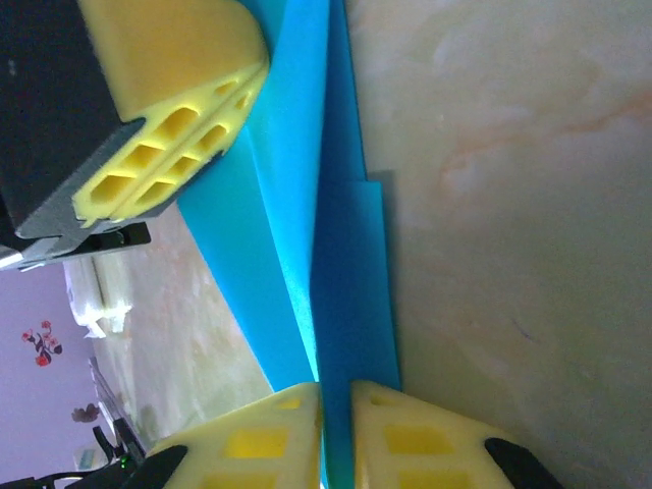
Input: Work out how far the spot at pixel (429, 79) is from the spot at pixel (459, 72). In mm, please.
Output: 6 mm
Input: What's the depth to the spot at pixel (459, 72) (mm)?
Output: 63 mm
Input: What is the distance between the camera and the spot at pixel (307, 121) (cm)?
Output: 8.8 cm
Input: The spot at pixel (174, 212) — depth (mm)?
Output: 182 mm
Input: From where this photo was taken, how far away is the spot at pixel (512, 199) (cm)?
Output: 6.0 cm
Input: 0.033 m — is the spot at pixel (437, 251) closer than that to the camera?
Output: no
